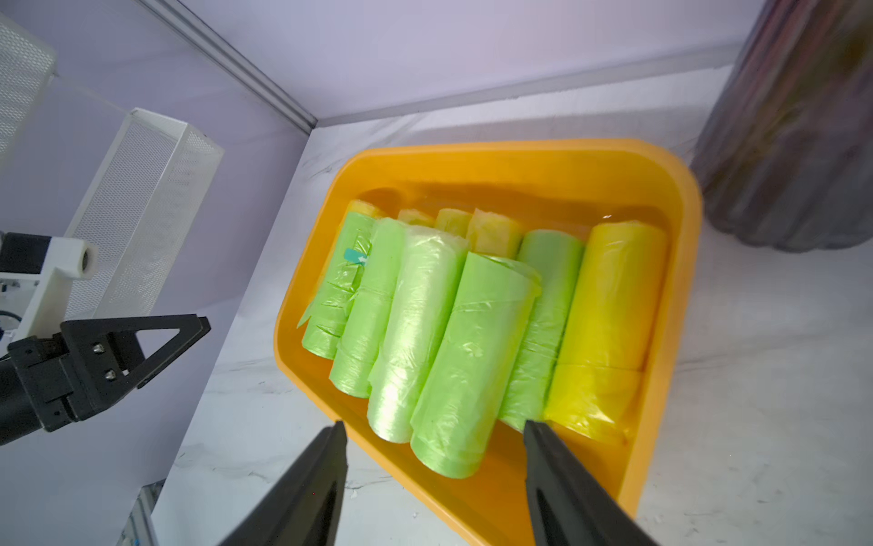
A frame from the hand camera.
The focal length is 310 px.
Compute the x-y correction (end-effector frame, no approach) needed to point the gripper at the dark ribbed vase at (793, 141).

Right 16.5 cm / up 7.3 cm.

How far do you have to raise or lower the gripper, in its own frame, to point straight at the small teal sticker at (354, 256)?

Down 2.8 cm.

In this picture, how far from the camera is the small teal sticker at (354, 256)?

27.8 cm.

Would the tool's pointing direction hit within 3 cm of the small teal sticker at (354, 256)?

Nope.

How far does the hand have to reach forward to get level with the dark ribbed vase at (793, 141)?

8.8 cm.

